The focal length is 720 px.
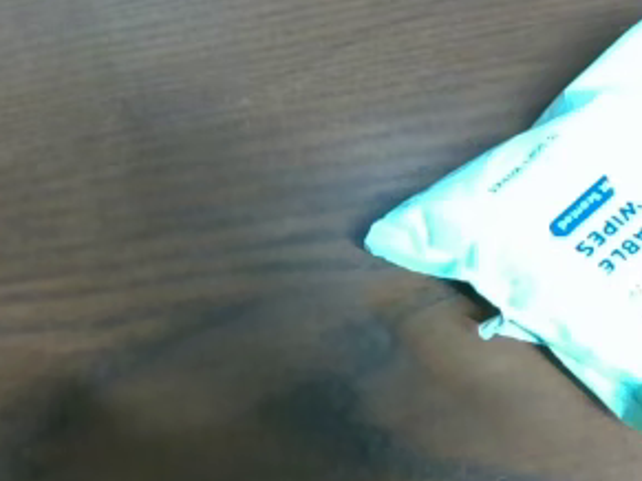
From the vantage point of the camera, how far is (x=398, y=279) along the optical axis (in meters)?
0.204

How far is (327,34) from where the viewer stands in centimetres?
24.1

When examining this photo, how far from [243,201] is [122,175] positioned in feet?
0.128

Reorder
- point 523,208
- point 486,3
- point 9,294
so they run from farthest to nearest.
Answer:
point 486,3 > point 9,294 > point 523,208

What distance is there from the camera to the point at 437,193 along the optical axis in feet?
0.617

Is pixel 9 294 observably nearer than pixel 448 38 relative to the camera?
Yes

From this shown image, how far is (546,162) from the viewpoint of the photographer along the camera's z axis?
181mm

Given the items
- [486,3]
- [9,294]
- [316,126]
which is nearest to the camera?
[9,294]

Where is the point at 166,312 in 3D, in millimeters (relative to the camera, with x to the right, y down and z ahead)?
(-44, 20, 198)

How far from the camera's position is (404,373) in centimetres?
19.3

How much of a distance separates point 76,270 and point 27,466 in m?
0.058

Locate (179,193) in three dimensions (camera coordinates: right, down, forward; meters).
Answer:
(-0.043, -0.014, 0.214)

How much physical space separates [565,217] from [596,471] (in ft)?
0.205

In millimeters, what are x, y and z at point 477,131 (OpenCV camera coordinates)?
(44, -32, 226)

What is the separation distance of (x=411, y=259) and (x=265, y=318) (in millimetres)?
42

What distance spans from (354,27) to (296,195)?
0.064 metres

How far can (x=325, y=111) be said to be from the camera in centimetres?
22.8

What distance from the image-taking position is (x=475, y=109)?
0.229 metres

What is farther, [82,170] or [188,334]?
[82,170]

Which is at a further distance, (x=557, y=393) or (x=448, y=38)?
(x=448, y=38)

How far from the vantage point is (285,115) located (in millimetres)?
227

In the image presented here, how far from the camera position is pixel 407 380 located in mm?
192

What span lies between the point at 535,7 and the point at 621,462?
0.141 meters
